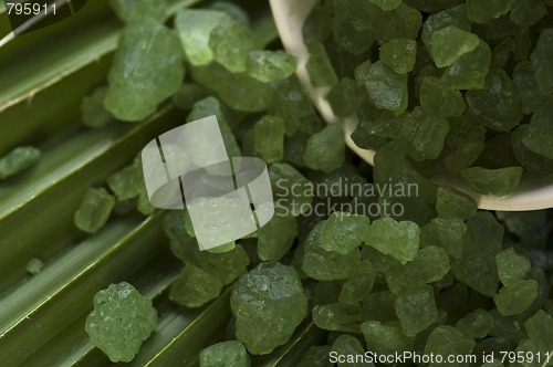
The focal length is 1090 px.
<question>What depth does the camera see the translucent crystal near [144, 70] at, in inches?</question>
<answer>Roughly 5.0 in</answer>
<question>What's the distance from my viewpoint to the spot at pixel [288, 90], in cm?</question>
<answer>Roughly 12.7 cm</answer>
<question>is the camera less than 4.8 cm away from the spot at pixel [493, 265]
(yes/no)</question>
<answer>No</answer>
